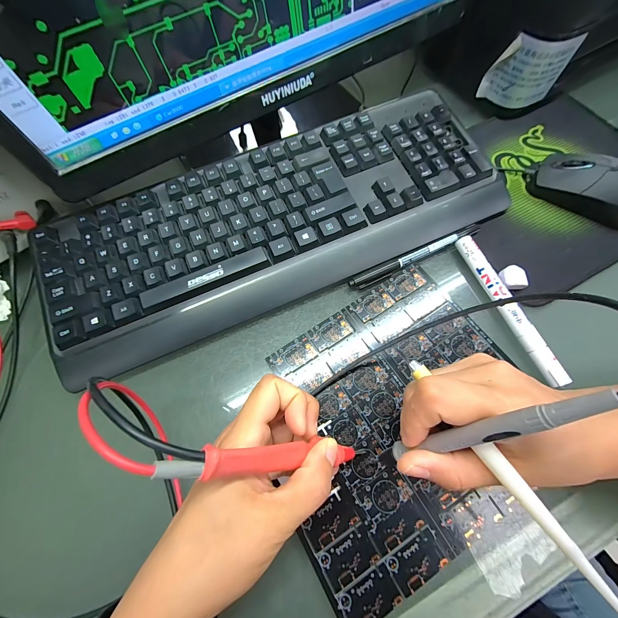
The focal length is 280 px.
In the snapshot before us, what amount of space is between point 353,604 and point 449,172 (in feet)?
1.16

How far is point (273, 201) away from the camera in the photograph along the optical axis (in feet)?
0.85

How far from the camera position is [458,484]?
14.6 cm

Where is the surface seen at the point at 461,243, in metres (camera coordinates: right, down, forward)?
(0.144, -0.062, 0.261)

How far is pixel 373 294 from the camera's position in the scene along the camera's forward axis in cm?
25.6

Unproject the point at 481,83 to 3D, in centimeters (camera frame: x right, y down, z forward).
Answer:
(19.9, -26.0, 31.8)

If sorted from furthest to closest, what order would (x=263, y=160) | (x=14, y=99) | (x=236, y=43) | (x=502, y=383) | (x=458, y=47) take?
(x=458, y=47) → (x=263, y=160) → (x=236, y=43) → (x=14, y=99) → (x=502, y=383)

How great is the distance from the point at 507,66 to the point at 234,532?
47.1cm

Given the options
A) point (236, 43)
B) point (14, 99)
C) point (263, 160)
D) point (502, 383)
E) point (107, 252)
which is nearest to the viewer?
point (502, 383)

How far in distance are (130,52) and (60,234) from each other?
0.543 ft

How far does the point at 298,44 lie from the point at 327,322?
0.24 meters

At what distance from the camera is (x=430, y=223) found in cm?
26.8

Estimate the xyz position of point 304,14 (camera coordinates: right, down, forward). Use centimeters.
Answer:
(-0.4, -24.4, 22.9)

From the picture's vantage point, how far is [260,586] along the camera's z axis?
19.2 centimetres

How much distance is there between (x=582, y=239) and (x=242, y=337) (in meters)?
0.34

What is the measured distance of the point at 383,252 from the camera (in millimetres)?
260

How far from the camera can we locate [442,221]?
26.8 cm

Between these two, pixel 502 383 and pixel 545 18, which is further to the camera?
pixel 545 18

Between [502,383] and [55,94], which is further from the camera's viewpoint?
[55,94]

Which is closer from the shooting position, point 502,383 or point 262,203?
point 502,383

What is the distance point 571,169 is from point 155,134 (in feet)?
1.28

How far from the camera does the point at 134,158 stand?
0.25m

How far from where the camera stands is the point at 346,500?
0.20m
